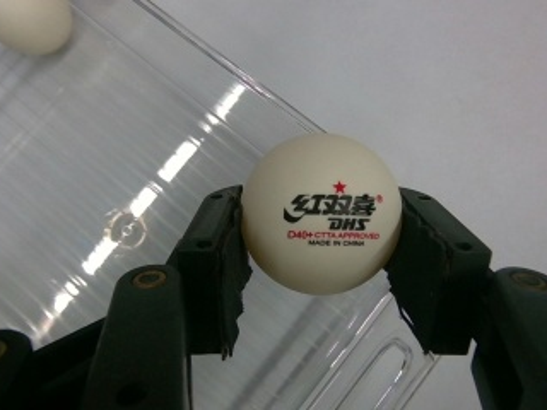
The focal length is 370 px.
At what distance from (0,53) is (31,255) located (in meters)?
0.114

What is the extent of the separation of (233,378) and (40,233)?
0.127 metres

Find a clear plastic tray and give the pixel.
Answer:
(48, 171)

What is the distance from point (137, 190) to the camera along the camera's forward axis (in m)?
0.199

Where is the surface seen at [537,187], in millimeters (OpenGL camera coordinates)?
(142, 10, -194)

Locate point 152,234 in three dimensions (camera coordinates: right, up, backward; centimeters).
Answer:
(-6.3, -1.6, -19.6)

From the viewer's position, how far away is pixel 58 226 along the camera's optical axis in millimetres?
198

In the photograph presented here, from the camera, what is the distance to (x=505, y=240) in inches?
7.56

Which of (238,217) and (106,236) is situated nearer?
(238,217)

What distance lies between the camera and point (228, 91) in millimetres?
204

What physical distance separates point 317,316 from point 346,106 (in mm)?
113

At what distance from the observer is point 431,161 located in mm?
197

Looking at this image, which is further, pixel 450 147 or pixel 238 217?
pixel 450 147

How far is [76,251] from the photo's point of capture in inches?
7.74

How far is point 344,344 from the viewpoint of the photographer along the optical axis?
7.38 inches

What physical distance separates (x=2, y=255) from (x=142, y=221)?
7.6cm

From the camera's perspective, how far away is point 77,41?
20.9 centimetres
